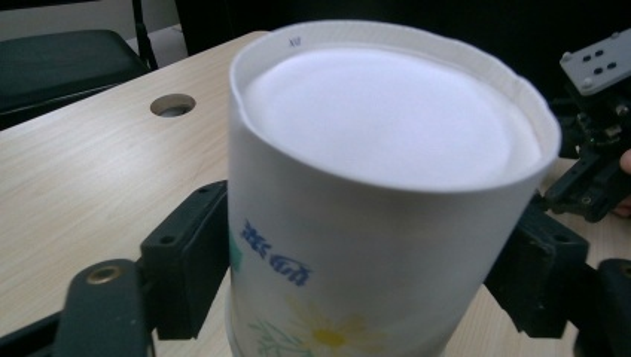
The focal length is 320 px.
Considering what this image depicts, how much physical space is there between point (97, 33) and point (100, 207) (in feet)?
3.377

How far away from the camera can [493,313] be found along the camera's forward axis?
0.221 meters

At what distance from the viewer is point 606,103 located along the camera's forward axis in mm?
227

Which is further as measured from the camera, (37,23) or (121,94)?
(37,23)

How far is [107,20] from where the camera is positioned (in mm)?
1285

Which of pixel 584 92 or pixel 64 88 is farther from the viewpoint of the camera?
pixel 64 88

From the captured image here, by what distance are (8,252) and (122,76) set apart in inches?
31.33

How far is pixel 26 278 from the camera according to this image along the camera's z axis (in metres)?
0.213

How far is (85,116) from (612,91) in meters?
0.465

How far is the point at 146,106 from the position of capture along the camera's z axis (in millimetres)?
363

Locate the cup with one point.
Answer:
[371, 186]

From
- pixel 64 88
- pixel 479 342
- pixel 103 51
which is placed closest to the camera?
pixel 479 342

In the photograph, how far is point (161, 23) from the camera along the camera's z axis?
5.145 ft

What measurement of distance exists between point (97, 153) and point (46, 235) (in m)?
0.093

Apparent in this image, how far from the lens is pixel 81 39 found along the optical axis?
0.971 m

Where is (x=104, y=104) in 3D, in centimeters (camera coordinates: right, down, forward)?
(-23.7, -8.3, 35.9)

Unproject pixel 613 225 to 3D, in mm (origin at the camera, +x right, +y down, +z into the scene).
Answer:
(266, 42, 286)

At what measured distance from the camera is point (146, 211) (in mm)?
260
